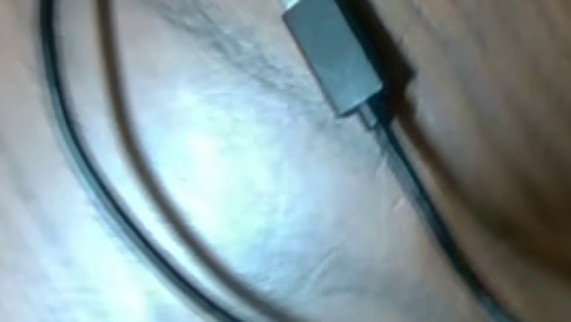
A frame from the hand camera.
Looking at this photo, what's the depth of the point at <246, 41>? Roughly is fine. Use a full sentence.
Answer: From the lens, the point at <246, 41> is about 0.17 m away.
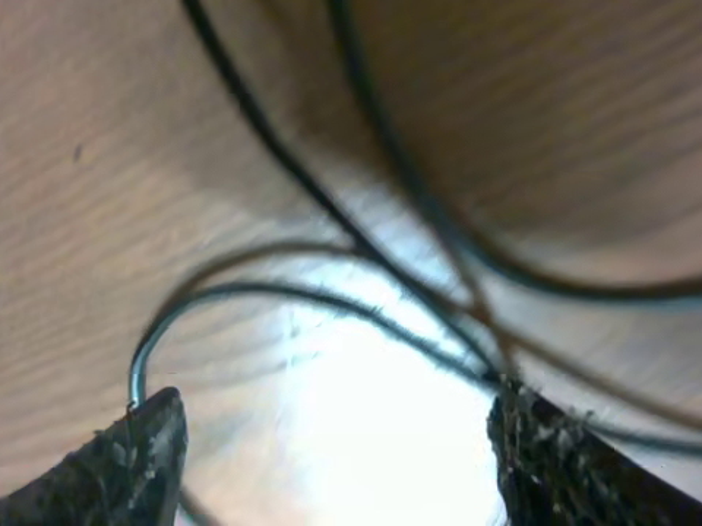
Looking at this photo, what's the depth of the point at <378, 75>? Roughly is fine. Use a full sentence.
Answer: From the lens, the point at <378, 75> is about 0.12 m away.
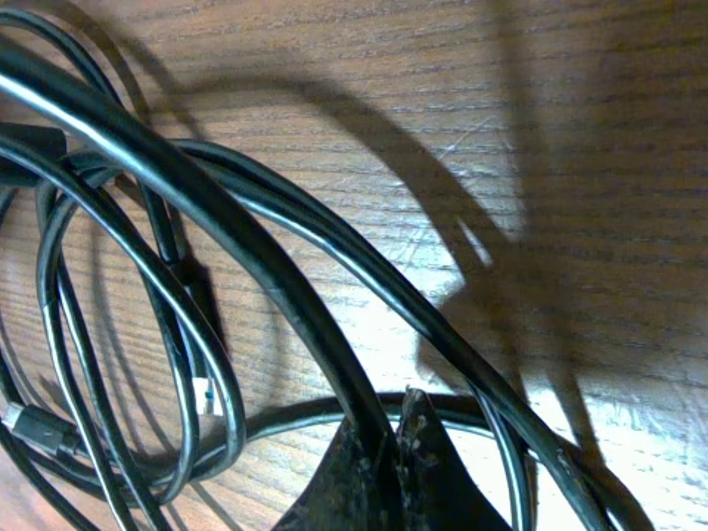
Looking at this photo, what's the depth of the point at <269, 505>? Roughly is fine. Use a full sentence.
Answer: From the lens, the point at <269, 505> is about 0.14 m away.
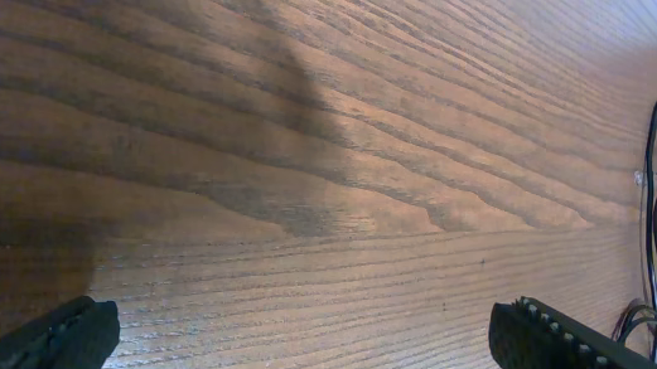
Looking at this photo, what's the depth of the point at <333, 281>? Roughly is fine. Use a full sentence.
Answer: From the lens, the point at <333, 281> is about 0.16 m away.
